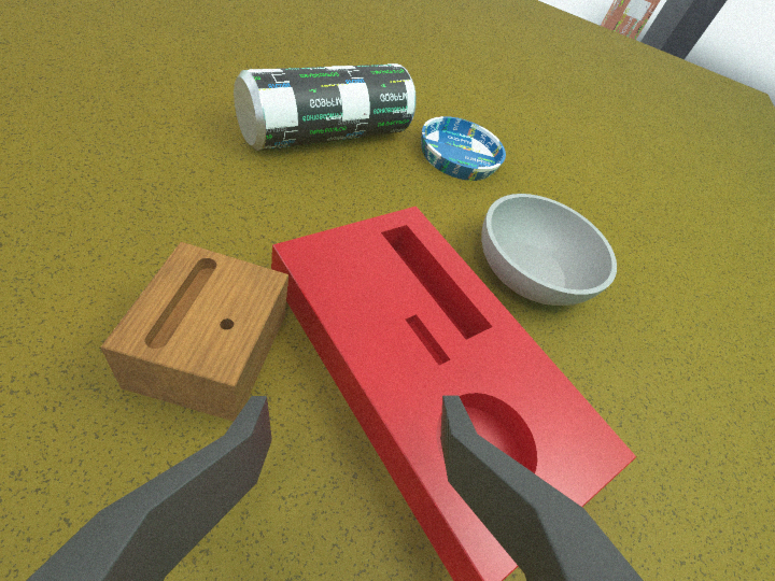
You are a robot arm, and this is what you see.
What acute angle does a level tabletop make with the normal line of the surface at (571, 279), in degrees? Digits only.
51

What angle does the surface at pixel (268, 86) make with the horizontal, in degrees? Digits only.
24

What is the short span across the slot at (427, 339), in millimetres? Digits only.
8

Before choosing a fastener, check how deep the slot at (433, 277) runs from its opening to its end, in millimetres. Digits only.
23

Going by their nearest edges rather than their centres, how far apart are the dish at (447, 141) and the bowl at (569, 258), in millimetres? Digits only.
52

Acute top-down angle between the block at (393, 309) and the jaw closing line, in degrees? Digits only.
57

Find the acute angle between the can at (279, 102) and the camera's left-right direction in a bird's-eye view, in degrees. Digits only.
31

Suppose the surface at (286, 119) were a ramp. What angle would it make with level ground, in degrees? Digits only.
74

